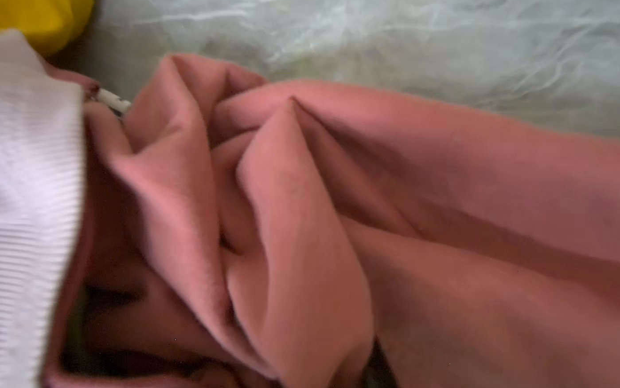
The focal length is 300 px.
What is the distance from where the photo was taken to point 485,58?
10.1cm

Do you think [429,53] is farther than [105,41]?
No

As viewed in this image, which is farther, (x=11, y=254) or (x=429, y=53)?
(x=429, y=53)

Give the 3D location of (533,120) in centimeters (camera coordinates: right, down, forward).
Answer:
(7.6, -2.3, 9.4)

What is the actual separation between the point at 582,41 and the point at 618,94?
1.9 cm

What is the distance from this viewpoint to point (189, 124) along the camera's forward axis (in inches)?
3.82

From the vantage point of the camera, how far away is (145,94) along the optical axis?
0.113m

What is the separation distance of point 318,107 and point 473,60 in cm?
6.1

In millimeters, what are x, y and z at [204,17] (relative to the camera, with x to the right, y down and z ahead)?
(-55, -87, 159)

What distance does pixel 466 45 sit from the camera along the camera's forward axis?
0.104m

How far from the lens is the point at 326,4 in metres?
0.129

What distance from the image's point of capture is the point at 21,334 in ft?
0.262

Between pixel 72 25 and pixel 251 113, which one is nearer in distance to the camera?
pixel 251 113

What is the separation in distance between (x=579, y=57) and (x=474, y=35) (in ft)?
0.109

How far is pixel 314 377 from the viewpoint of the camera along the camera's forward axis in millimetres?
66

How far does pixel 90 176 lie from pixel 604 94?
0.158m

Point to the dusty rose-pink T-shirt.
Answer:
[507, 215]

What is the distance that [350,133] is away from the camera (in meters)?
0.092
